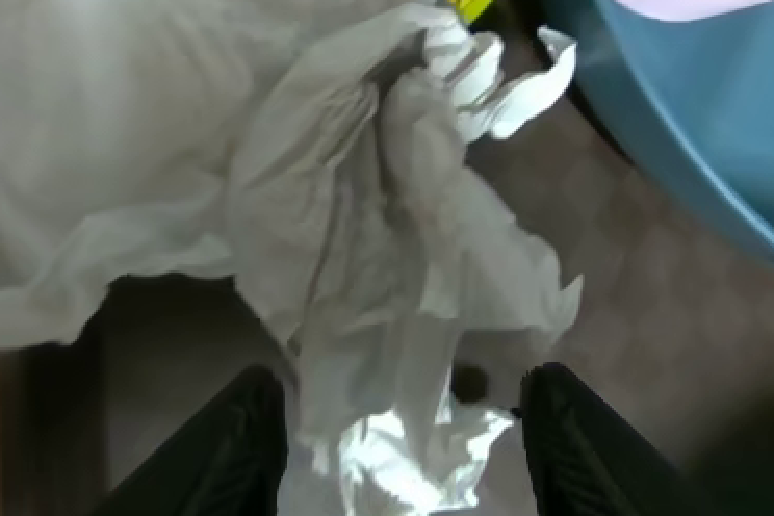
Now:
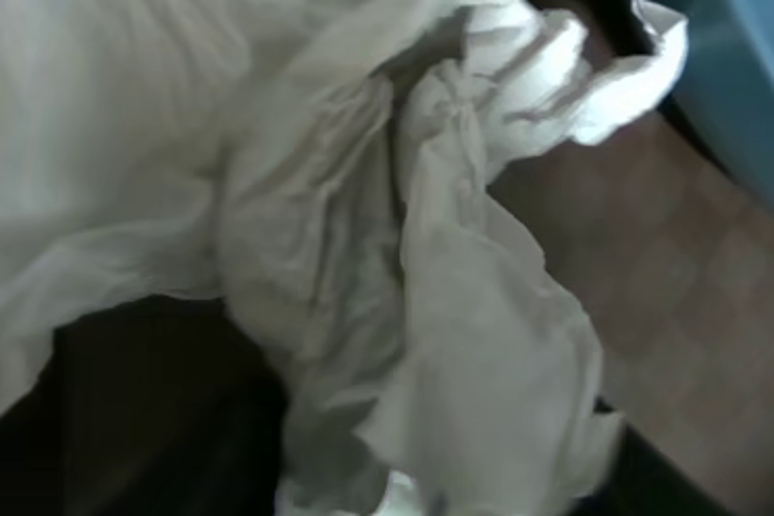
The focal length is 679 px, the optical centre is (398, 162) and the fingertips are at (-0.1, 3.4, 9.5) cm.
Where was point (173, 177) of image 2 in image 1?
[191, 172]
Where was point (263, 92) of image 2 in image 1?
[258, 108]
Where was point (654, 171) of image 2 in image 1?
[588, 175]
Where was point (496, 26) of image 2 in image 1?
[445, 42]
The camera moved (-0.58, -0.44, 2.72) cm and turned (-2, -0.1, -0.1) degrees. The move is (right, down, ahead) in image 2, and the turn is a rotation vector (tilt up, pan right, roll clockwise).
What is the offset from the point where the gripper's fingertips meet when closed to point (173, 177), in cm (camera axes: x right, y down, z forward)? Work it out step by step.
In image 1: (191, 172)
Lens distortion: small
Corrected for the turn = (191, 172) rotated by (2, 0.1, 0.1) degrees = (192, 148)
Parallax in y = 148 - 177 = -29 px
Pixels from centre = 148 - 162 = -14 px
Depth = (focal length * move down - pixels from centre * move ahead) / parallax = (679 * (-0.44) - (-14) * 2.72) / (-29) = (-298.76 - (-38.08)) / (-29) = -260.68 / (-29) = 9.0 cm
Right of the camera = (x - centre x) * depth / focal length = (173 - 398) * 9.0 / 679 = -3.0 cm
Down from the camera = (y - centre y) * depth / focal length = (177 - 162) * 9.0 / 679 = 0.2 cm
From the fingertips = (right, down, depth) - fingertips = (-3.0, 0.2, 9.0) - (-0.1, 3.4, 9.5) = (-2.9, -3.2, -0.5) cm
Between the fingers? no
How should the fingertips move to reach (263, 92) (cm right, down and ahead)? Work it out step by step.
In image 1: (258, 108)
Lens distortion: small
Corrected for the turn = (258, 108) rotated by (2, 0.1, 0.1) degrees = (259, 84)
Parallax in y = 84 - 92 = -8 px, too small to triangulate
Depth ≈ 8.5 cm
Right of the camera = (x - centre x) * depth / focal length = (263 - 398) * 8.5 / 679 = -1.7 cm
Down from the camera = (y - centre y) * depth / focal length = (92 - 162) * 8.5 / 679 = -0.9 cm
From the fingertips = (right, down, depth) - fingertips = (-1.7, -0.9, 8.5) - (-0.1, 3.4, 9.5) = (-1.6, -4.3, -1.0) cm
Between the fingers? no
